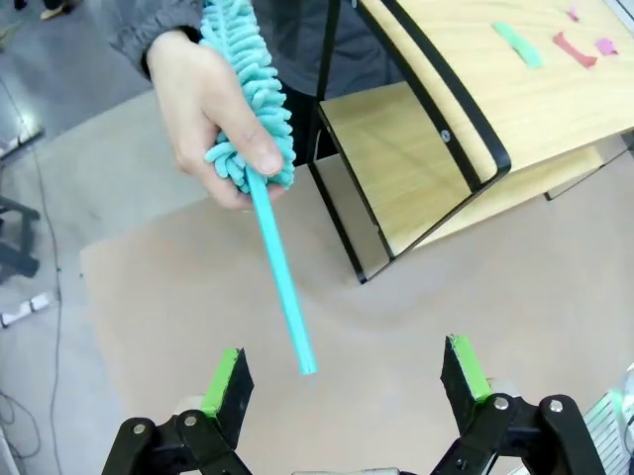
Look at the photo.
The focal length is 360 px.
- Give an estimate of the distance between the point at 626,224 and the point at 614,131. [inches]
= 23.3
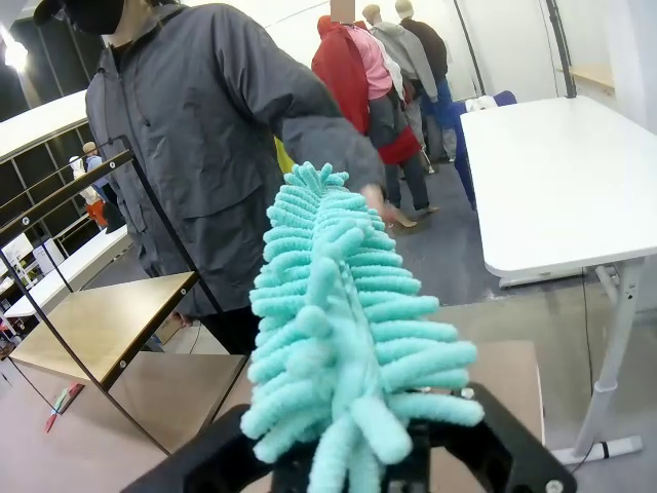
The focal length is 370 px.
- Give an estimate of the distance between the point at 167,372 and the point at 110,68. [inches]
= 23.0
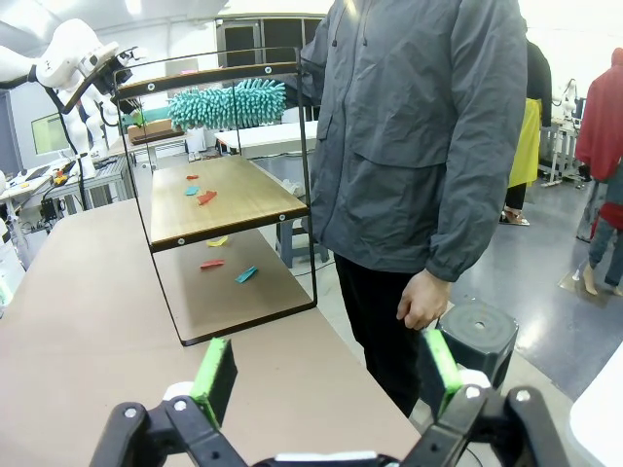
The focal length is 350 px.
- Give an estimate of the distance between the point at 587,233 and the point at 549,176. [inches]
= 77.1
